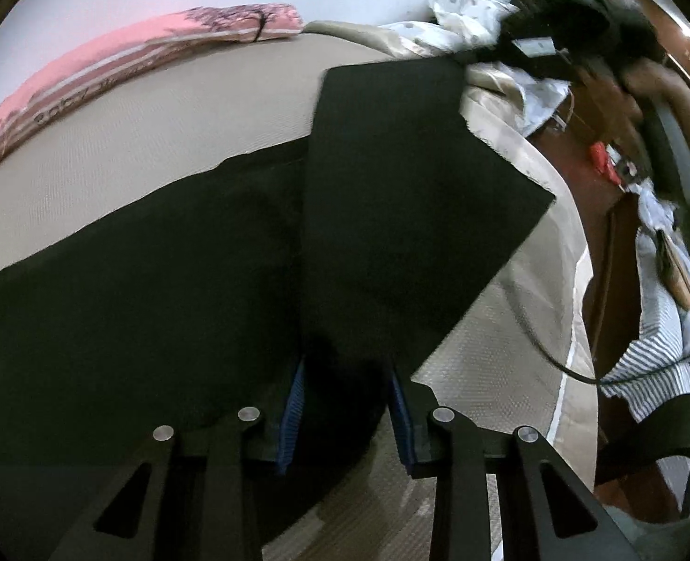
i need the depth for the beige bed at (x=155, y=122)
21.8 cm
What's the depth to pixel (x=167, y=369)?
12.1 cm
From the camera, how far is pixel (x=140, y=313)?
13.0 cm
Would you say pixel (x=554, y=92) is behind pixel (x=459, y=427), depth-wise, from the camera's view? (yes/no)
yes
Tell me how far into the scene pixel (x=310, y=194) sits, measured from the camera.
18.7 cm
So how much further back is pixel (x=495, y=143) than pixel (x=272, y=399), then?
23.1 cm
